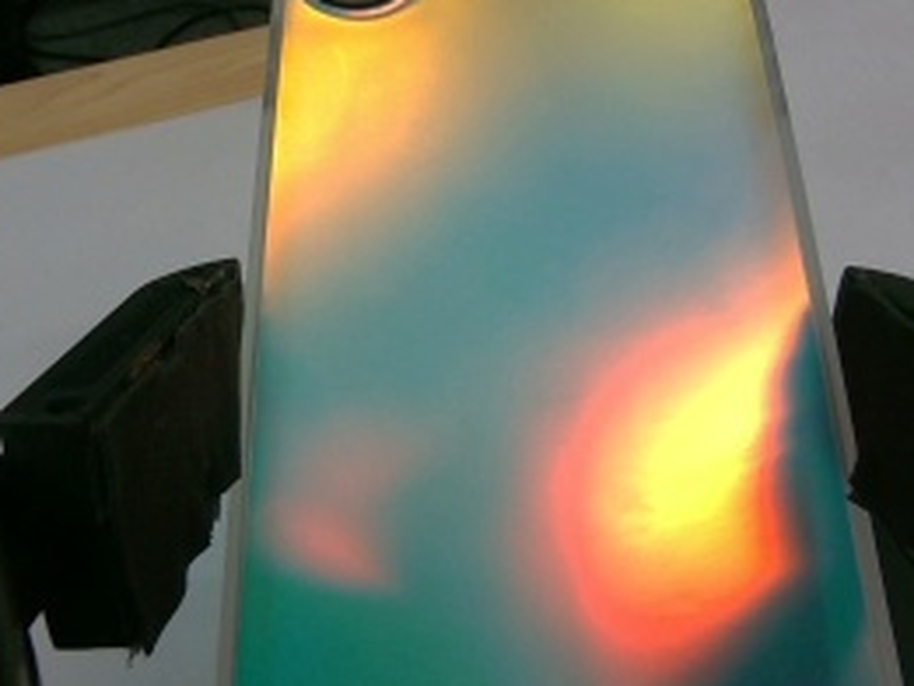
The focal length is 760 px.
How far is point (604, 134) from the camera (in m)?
0.092
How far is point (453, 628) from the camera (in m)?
0.078
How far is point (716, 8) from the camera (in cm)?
9.8
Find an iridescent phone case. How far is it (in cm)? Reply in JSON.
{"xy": [551, 519], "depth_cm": 8.1}
